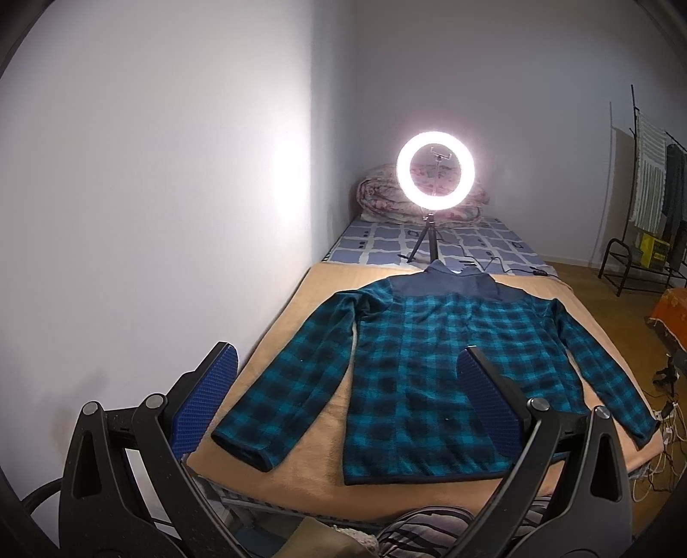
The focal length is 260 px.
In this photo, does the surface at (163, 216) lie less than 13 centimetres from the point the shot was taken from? No
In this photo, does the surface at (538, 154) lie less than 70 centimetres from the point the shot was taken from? No
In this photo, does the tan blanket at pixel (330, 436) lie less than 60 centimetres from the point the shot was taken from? Yes
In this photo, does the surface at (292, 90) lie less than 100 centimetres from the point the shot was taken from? Yes
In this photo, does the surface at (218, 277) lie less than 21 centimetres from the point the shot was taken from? No
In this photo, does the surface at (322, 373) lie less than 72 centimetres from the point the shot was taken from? Yes
